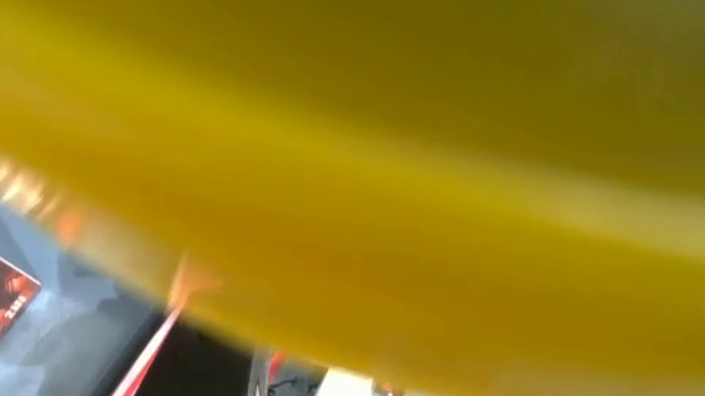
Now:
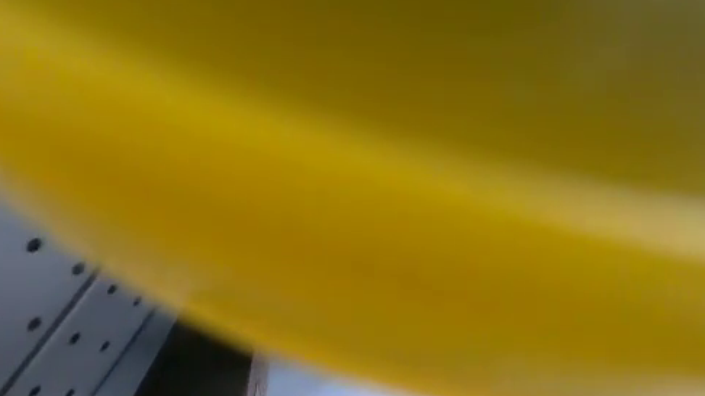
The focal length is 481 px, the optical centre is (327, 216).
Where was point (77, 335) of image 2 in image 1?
out of view
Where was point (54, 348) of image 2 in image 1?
out of view
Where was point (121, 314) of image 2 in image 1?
out of view
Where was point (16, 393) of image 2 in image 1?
out of view
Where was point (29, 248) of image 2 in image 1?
out of view
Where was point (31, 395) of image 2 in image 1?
out of view
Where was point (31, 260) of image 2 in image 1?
out of view
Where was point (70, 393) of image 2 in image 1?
out of view
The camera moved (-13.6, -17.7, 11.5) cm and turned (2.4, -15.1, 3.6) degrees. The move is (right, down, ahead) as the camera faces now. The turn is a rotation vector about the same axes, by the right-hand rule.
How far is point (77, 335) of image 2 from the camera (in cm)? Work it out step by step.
Match in image 1: out of view, so can't triangulate
Estimated depth ≈ 21.1 cm
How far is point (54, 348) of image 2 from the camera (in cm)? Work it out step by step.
Match in image 1: out of view, so can't triangulate
Estimated depth ≈ 19.9 cm
